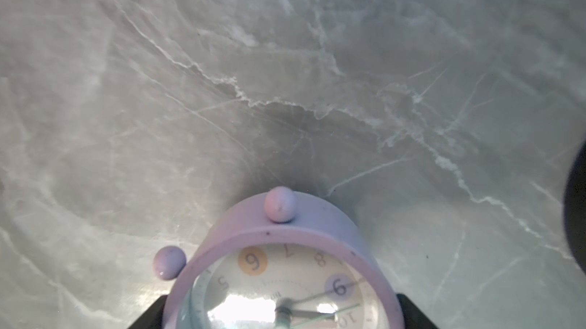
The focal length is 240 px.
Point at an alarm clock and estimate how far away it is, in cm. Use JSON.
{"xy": [283, 316], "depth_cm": 9.3}
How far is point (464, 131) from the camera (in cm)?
11.9
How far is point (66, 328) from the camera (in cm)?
15.5
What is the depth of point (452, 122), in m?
0.119
